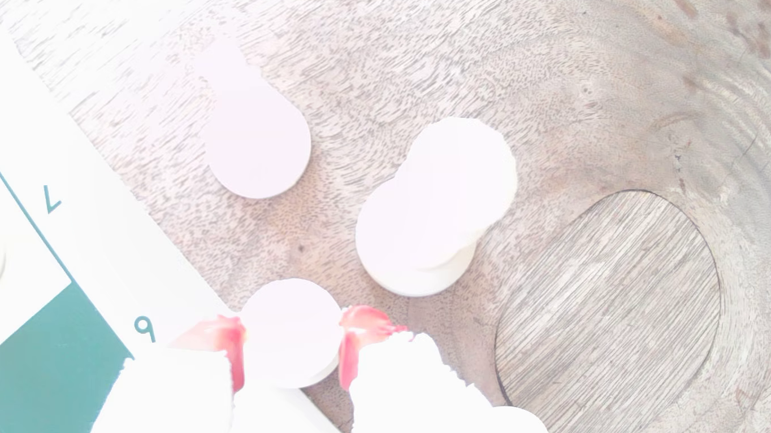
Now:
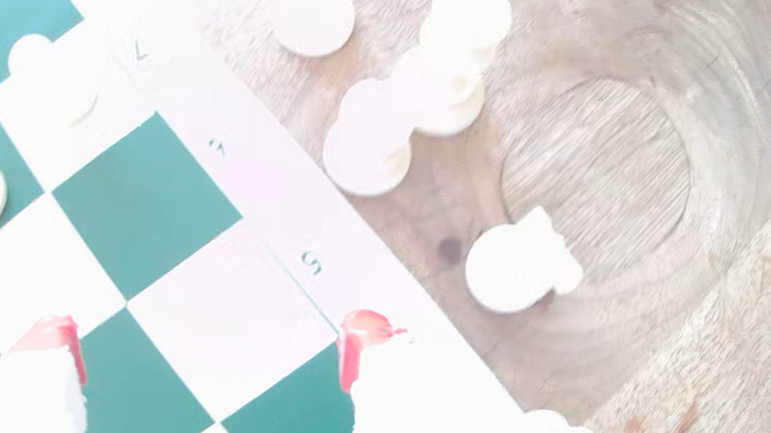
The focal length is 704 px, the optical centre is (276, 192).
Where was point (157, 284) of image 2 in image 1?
out of view
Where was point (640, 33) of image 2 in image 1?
[668, 124]
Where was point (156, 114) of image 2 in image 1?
[73, 283]
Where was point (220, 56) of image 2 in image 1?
[143, 205]
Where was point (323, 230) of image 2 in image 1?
[278, 422]
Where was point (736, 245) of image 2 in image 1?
[766, 371]
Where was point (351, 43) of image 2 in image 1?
[307, 177]
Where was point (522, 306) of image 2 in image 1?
out of view
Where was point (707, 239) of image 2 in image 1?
[736, 371]
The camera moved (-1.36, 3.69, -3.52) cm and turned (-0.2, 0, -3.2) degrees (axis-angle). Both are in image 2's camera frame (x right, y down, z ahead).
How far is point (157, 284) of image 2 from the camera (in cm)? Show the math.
Same point in image 1: out of view, so can't triangulate
Depth ≈ 17.0 cm
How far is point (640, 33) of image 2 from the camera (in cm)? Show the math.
Same point in image 1: (668, 124)
Lens distortion: too large to triangulate
Depth ≈ 18.2 cm
